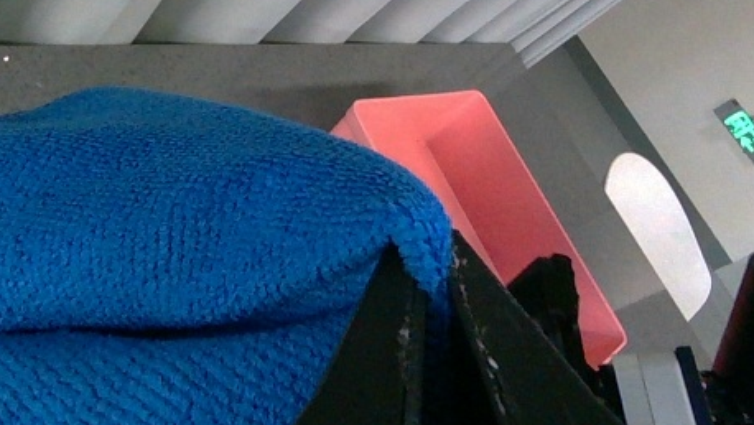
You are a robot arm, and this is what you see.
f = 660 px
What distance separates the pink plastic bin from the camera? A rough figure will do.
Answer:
34in
